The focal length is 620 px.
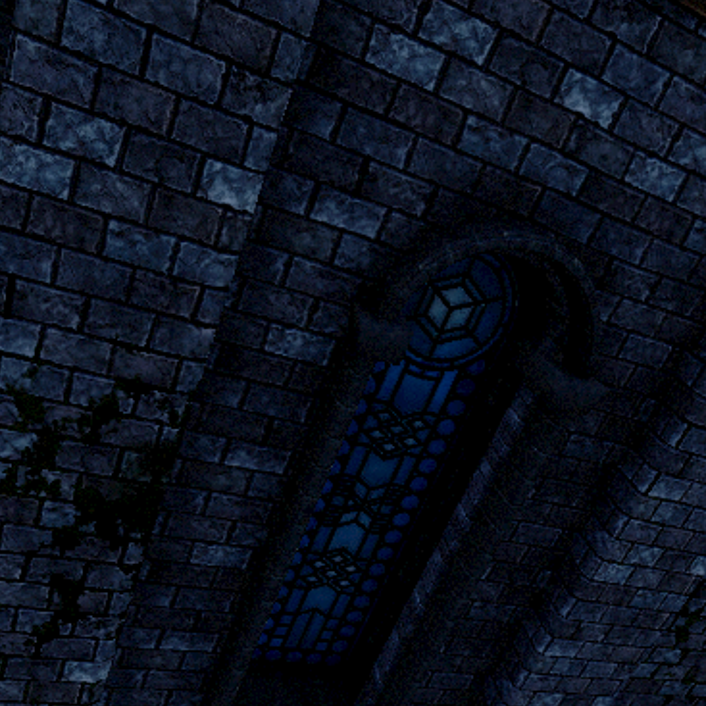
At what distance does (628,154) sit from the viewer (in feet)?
10.3

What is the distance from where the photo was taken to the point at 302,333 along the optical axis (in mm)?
3312

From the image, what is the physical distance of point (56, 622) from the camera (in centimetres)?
354

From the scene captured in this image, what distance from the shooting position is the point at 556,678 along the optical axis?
15.0 feet

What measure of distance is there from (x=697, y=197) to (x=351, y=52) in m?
2.07

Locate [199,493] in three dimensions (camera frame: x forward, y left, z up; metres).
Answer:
(3.66, 0.88, -0.81)

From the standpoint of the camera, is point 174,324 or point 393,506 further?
point 393,506

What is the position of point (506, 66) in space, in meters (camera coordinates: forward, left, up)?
(2.86, -0.74, 1.36)

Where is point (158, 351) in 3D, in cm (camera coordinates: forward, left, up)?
(292, 88, 1)

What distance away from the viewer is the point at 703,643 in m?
5.22

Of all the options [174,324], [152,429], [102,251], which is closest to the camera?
[102,251]

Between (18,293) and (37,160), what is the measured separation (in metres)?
0.57

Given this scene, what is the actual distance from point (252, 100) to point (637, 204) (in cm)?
212

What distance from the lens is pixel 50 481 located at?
3144 mm

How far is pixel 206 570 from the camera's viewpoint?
3.92 meters

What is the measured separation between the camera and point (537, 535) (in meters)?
4.28

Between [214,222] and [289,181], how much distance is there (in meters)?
0.46

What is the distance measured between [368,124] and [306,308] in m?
0.97

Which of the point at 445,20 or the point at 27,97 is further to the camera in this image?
the point at 445,20

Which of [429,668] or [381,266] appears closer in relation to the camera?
[381,266]

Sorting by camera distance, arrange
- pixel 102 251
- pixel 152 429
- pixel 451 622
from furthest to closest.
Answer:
1. pixel 451 622
2. pixel 152 429
3. pixel 102 251

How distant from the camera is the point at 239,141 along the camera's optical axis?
2.57 m

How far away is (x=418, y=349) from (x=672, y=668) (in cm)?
396
